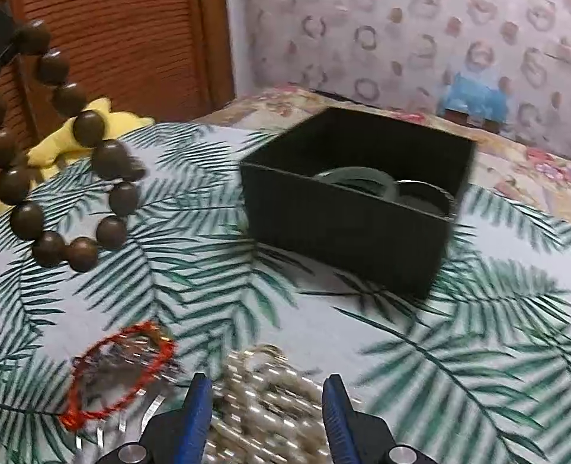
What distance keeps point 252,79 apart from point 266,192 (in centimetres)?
236.9

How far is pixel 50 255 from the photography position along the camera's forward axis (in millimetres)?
108

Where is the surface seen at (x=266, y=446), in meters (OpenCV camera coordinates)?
(-0.007, 0.080, 0.120)

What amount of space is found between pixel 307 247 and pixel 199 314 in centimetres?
7.7

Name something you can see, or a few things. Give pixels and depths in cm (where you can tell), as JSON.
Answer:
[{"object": "red-trimmed hair comb", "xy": [121, 379], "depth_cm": 16.2}, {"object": "palm-leaf cloth", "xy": [536, 346], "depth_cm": 16.5}, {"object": "bracelet", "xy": [62, 151]}]

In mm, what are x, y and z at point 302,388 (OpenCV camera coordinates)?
(7, 64, 140)

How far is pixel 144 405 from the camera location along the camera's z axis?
0.151 metres

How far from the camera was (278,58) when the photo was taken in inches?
85.48

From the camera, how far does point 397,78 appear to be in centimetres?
189.8

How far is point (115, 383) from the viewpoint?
161 millimetres

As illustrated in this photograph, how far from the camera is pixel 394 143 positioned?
28.1cm

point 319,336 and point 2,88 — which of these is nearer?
point 319,336

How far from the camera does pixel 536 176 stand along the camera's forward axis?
98.9 centimetres

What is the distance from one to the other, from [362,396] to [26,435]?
175 millimetres

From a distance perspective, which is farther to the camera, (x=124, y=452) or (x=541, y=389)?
(x=541, y=389)

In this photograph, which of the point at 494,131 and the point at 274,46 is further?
the point at 274,46

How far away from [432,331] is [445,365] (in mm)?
22

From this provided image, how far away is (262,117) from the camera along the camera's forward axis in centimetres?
125.4
